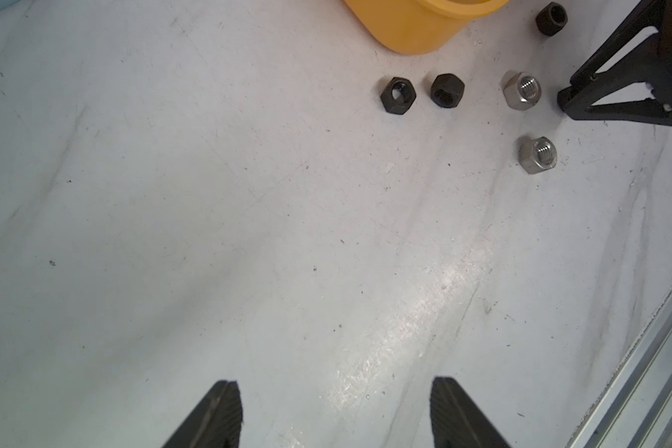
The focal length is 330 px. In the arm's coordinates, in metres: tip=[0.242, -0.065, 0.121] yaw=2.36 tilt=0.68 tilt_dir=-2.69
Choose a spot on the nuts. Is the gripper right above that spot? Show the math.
Nuts: at (446, 90)
Spot straight below the gripper: (275, 323)
Error right in the image ≈ 0.113 m
Error up in the image ≈ 0.142 m
Image right, in the arm's axes = (cos(yaw), sin(yaw)) = (cos(2.36), sin(2.36)) = (-0.710, 0.704)
Image up, in the arm's axes = (-sin(yaw), cos(yaw)) = (-0.704, -0.710)
Move = error right × image right + error up × image up = 0.113 × (-0.710, 0.704) + 0.142 × (-0.704, -0.710) = (-0.180, -0.021) m
Goal = tip + move = (0.242, -0.065) + (-0.180, -0.021) = (0.062, -0.086) m
Length of the move = √((-0.180)² + (-0.021)²) = 0.181 m
Lined up (within 0.02 m)? 0.181 ≥ 0.02, so no
